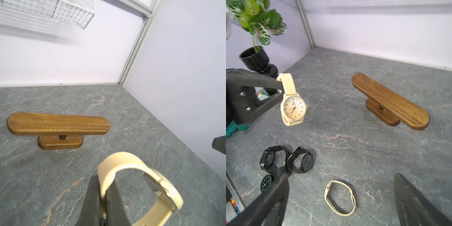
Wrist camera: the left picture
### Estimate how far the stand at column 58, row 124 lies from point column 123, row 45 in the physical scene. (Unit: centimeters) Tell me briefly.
Just about 61.8 cm.

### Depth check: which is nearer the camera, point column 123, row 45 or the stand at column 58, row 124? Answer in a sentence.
The closer one is the stand at column 58, row 124.

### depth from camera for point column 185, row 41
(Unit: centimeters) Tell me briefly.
About 63.4 cm.

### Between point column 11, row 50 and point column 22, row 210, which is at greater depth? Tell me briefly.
Probably point column 11, row 50.

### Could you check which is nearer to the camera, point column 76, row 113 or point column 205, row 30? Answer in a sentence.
Point column 76, row 113 is the nearer one.

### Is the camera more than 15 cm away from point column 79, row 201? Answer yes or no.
Yes.

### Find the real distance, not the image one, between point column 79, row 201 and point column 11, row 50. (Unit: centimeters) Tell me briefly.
Somewhere around 50.3 cm.

